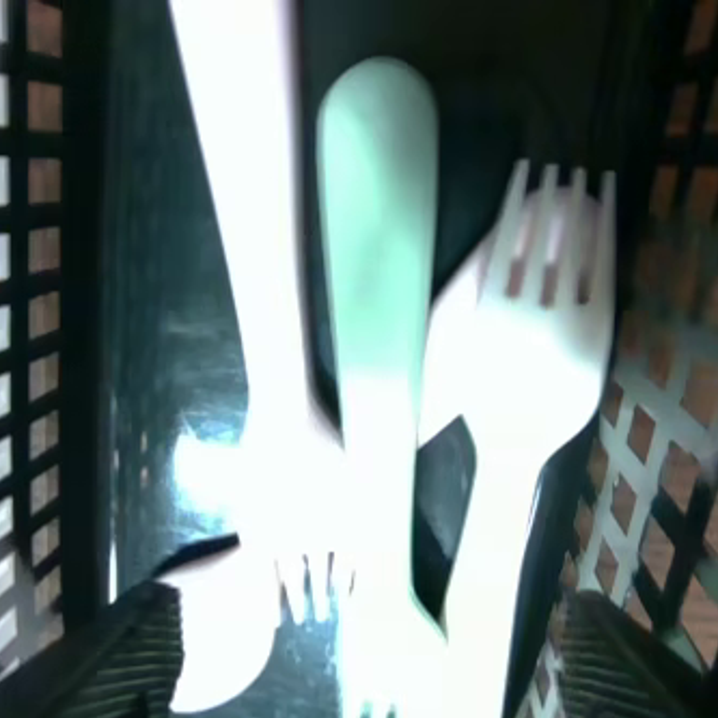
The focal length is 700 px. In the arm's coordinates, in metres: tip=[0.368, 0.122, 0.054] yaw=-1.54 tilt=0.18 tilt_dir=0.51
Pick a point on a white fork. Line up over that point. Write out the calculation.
White fork: pixel (542, 341)
Where the gripper would land: (388, 486)
Error right in the picture: about 0.029 m
Error up in the picture: about 0.032 m
Picture right, in the arm's axes = (cos(yaw), sin(yaw)) = (cos(-1.54), sin(-1.54)) = (0.031, -1.000)
Picture up, in the arm's axes = (-sin(yaw), cos(yaw)) = (1.000, 0.031)
Move = error right * picture right + error up * picture up = 0.029 * (0.031, -1.000) + 0.032 * (1.000, 0.031) = (0.033, -0.028) m
Target = tip + move = (0.368, 0.122) + (0.033, -0.028) = (0.401, 0.094) m
Distance to move = sqrt(0.033^2 + (-0.028)^2) = 0.043 m
Lined up before moving (within 0.02 m)? 0.043 >= 0.02, so no
